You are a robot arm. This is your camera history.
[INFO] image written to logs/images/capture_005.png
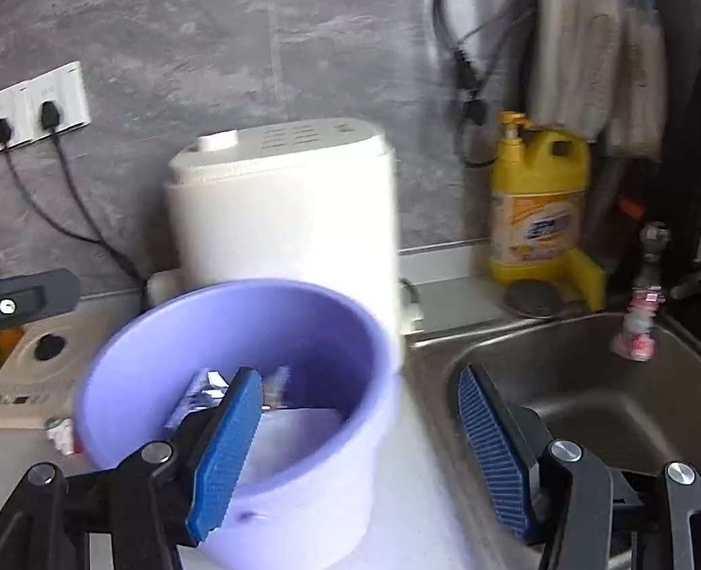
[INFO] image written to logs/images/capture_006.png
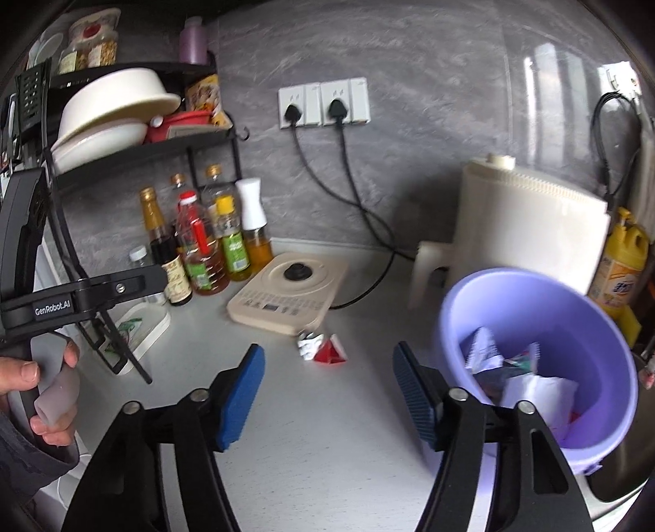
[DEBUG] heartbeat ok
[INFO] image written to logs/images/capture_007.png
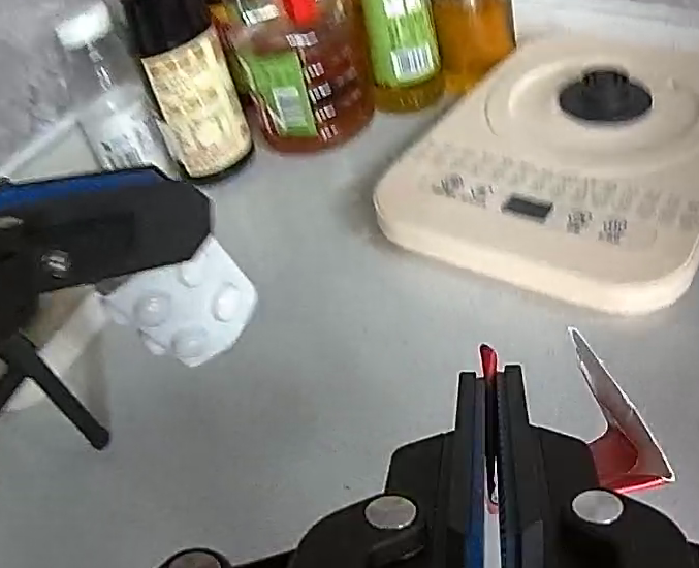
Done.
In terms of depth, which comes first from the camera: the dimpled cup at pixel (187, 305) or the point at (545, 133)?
The dimpled cup at pixel (187, 305)
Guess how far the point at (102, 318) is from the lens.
Around 354 millimeters
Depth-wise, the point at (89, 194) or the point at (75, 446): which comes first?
The point at (89, 194)
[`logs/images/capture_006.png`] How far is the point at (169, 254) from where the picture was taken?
Around 417 millimeters
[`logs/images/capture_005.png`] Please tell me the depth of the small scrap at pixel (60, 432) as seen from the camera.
Around 344 millimeters
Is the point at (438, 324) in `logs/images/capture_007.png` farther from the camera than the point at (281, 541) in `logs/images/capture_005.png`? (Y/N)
Y
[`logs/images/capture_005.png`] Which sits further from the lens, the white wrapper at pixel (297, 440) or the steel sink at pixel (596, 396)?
The steel sink
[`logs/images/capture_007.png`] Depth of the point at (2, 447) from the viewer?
Around 307 millimeters
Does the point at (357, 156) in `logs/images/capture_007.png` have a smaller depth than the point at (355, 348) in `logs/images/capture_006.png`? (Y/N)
N
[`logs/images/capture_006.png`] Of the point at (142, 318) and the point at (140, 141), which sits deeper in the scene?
The point at (142, 318)
